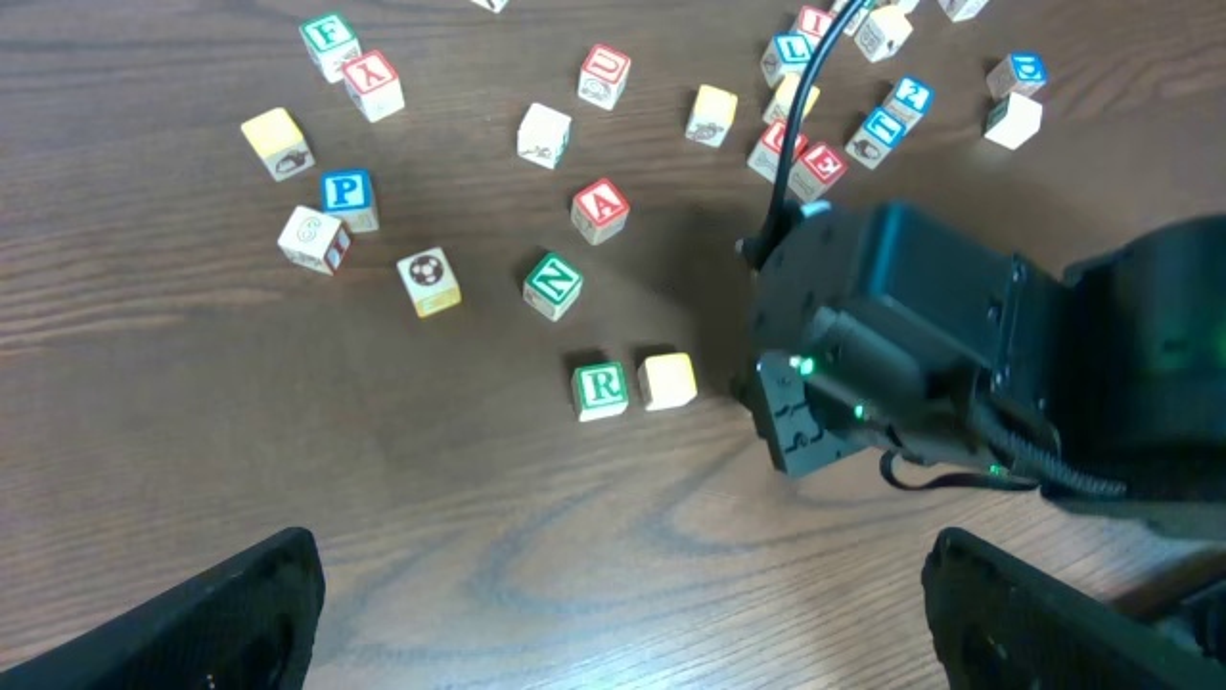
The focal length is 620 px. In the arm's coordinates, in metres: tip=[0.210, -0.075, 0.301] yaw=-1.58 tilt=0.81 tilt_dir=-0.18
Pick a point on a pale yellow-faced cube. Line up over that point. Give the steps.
Pale yellow-faced cube: at (271, 131)
Where the gripper would land: (528, 565)
Gap right in the picture ~ -0.184 m
Gap up in the picture ~ 0.268 m
Picture right, in the arm's axes = (cos(yaw), sin(yaw)) = (cos(-1.58), sin(-1.58)) = (-0.009, -1.000)
Picture up, in the arm's axes = (-sin(yaw), cos(yaw)) = (1.000, -0.009)
Move = gap right * picture right + gap up * picture up = -0.184 * (-0.009, -1.000) + 0.268 * (1.000, -0.009) = (0.270, 0.182) m
Goal = tip + move = (0.210, -0.075) + (0.270, 0.182) = (0.480, 0.107) m
Distance to move = sqrt(0.270**2 + 0.182**2) = 0.326 m
Already lined up (within 0.02 m)? 0.326 >= 0.02, so no
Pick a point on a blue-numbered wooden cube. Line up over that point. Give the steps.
Blue-numbered wooden cube: at (347, 188)
Where the gripper would land: (528, 565)
Gap right in the picture ~ -0.131 m
Gap up in the picture ~ 0.230 m
Picture right, in the arm's axes = (cos(yaw), sin(yaw)) = (cos(-1.58), sin(-1.58)) = (-0.009, -1.000)
Picture up, in the arm's axes = (-sin(yaw), cos(yaw)) = (1.000, -0.009)
Move = gap right * picture right + gap up * picture up = -0.131 * (-0.009, -1.000) + 0.230 * (1.000, -0.009) = (0.231, 0.129) m
Goal = tip + move = (0.210, -0.075) + (0.231, 0.129) = (0.441, 0.054) m
Distance to move = sqrt(0.231**2 + 0.129**2) = 0.265 m
Already lined up (within 0.02 m)? 0.265 >= 0.02, so no
